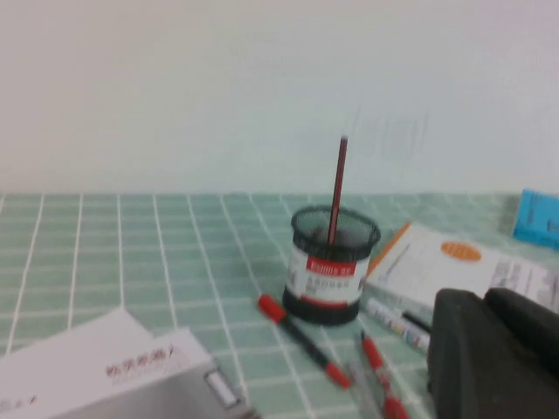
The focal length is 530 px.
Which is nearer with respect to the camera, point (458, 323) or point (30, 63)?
point (458, 323)

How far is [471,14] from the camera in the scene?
745mm

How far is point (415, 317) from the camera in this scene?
55.6cm

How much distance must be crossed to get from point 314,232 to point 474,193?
0.489m

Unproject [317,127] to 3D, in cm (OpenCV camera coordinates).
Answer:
(6.5, -13.2, 78.9)

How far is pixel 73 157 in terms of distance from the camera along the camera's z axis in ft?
2.403

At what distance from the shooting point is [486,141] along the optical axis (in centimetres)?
85.9

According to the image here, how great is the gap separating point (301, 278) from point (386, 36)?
15.49 inches

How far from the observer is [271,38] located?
70.8 cm

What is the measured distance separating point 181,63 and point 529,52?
513mm

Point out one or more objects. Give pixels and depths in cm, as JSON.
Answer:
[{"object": "pen", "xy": [336, 188], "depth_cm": 55.8}]

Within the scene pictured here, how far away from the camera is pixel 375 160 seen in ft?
2.745

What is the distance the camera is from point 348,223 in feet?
1.801

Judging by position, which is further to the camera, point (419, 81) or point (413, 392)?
point (419, 81)

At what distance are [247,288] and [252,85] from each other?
0.298 metres

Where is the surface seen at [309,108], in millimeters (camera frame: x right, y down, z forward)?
(52, -157, 770)

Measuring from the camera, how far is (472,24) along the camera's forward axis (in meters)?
0.753
